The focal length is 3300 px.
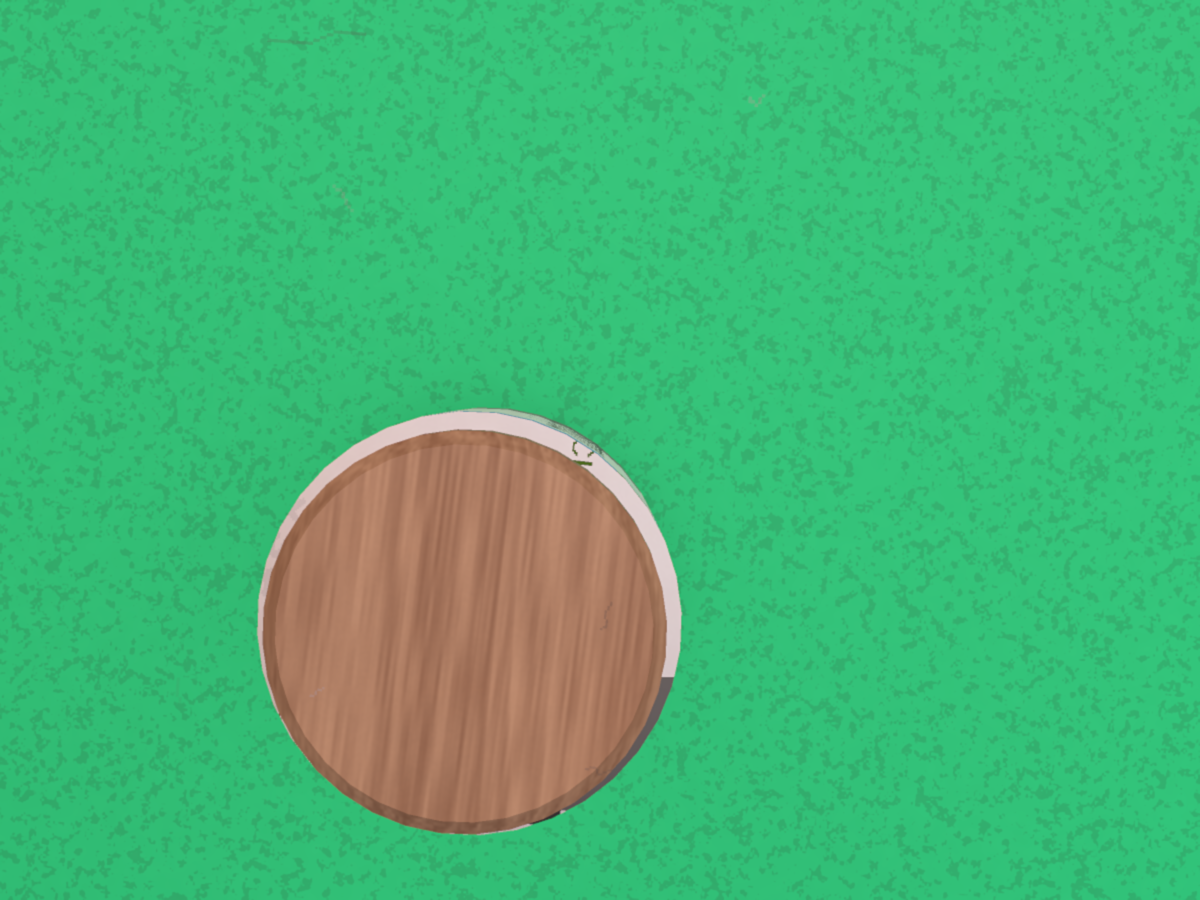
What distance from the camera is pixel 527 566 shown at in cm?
47.0

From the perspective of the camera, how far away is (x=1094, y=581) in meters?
0.583

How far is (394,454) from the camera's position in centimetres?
47.0

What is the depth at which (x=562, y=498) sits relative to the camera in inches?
18.49

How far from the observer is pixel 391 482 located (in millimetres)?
470

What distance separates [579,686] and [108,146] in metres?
0.164

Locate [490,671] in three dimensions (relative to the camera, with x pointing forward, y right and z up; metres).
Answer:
(0.470, -0.016, -0.032)

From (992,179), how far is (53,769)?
0.643 ft

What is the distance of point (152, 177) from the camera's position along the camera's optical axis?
22.89 inches

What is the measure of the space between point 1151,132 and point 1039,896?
0.136m

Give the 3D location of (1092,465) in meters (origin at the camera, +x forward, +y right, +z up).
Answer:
(0.583, 0.087, -0.003)

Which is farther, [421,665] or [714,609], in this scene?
[714,609]

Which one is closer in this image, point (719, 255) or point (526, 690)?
point (526, 690)

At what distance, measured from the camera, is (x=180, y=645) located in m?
0.583

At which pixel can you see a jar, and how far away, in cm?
(470,621), 47.0 cm

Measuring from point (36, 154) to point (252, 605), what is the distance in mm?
88

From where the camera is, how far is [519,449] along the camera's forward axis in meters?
0.470

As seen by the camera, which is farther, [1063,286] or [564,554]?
[1063,286]
